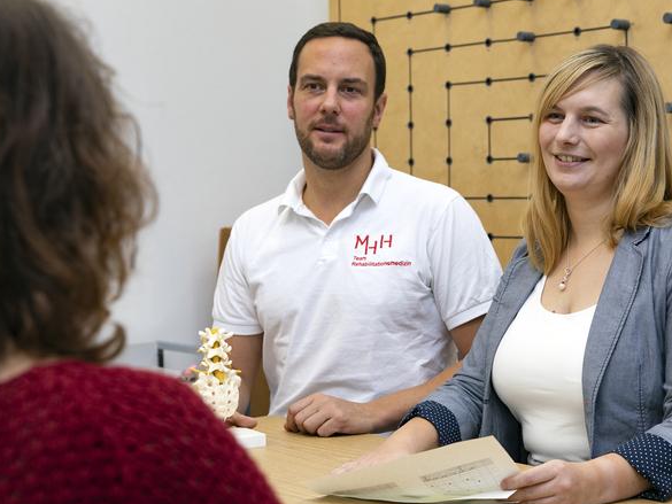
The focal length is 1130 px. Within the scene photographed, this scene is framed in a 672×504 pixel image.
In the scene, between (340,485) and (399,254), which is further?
(399,254)

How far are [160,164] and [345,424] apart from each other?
1785 millimetres

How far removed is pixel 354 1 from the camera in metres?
4.14

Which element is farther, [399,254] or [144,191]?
[399,254]

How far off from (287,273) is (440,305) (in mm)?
364

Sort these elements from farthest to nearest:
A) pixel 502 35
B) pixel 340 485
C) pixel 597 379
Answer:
pixel 502 35, pixel 597 379, pixel 340 485

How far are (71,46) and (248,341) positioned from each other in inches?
81.0

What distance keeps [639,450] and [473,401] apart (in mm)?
495

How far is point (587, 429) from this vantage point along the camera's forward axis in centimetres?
193

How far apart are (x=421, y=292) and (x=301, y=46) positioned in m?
0.70

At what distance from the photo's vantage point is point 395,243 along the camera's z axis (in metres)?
2.60

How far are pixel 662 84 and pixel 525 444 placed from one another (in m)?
1.49

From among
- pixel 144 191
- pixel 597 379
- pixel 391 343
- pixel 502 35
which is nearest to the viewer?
pixel 144 191

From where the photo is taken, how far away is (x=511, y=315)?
2.11 meters

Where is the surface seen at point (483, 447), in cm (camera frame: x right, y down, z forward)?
(19, 26, 149)

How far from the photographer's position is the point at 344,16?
13.7ft

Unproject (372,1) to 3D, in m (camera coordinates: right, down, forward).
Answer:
(0.13, -0.91, 4.06)

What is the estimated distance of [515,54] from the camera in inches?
141

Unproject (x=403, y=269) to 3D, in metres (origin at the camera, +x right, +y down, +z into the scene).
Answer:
(0.16, 0.04, 2.58)

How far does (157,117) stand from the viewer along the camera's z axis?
3.73 meters

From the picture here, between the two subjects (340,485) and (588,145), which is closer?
(340,485)

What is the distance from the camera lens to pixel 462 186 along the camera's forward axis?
373 cm

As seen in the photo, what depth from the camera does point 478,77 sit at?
3687 mm
